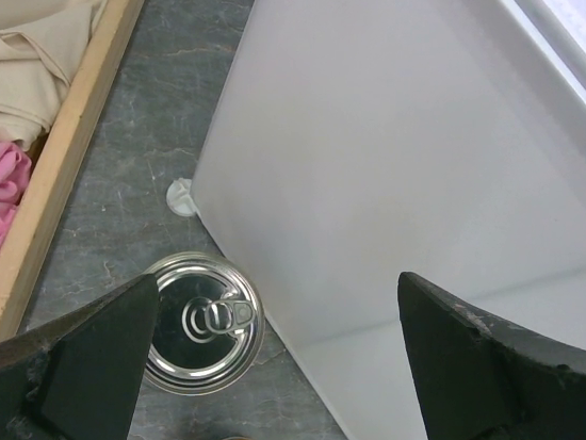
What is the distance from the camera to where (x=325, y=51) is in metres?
0.17

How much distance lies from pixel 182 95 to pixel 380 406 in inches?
13.39

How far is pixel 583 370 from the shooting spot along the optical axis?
0.06m

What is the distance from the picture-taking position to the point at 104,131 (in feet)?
1.25

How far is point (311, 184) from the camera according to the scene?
8.80 inches

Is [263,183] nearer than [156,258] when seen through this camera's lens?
Yes

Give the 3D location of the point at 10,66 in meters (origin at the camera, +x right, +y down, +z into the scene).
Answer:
(-0.207, -0.112, 0.297)

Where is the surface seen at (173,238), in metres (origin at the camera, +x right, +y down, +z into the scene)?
(-0.107, 0.016, 0.369)

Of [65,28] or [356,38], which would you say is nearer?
[356,38]

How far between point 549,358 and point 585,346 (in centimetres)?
9.6

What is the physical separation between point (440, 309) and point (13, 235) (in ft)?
0.93

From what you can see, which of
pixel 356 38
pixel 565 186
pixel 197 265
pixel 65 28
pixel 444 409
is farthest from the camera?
pixel 65 28

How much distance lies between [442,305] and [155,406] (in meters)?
0.28

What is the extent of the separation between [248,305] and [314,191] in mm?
89

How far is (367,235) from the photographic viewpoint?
20.9 centimetres

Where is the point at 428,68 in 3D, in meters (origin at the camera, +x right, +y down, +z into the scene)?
(0.046, -0.051, 0.143)

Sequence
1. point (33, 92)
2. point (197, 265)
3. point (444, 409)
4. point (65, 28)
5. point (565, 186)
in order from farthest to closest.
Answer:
point (65, 28) → point (33, 92) → point (197, 265) → point (565, 186) → point (444, 409)

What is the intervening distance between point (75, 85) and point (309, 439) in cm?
35.4

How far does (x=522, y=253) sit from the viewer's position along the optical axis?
0.15 metres

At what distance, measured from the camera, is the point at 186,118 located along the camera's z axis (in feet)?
1.37

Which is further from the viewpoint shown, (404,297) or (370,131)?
(370,131)

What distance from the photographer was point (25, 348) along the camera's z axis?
0.08 m

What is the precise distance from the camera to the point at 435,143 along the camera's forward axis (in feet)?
0.51
